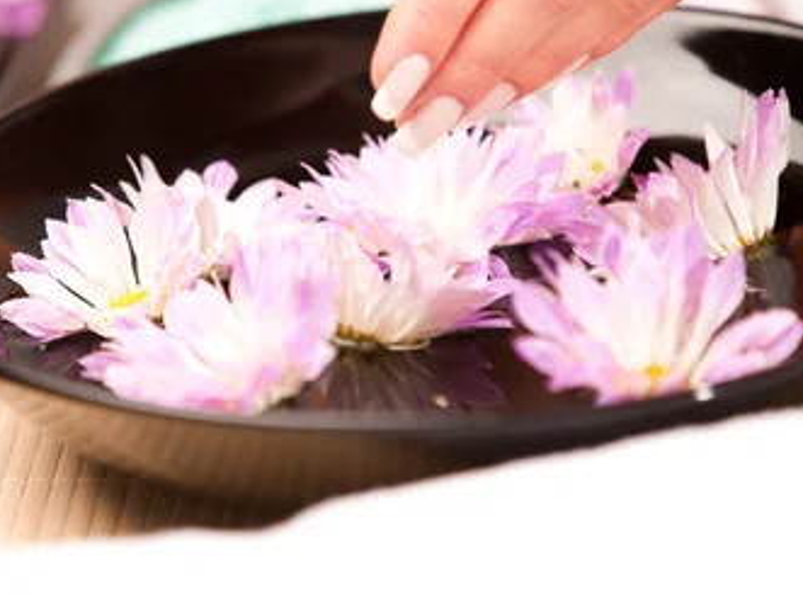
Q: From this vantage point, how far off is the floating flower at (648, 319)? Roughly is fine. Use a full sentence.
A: The distance from the camera to the floating flower at (648, 319) is 61 cm.
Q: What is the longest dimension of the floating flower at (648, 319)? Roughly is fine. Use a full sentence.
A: In real life, the floating flower at (648, 319) is about 6 cm long.
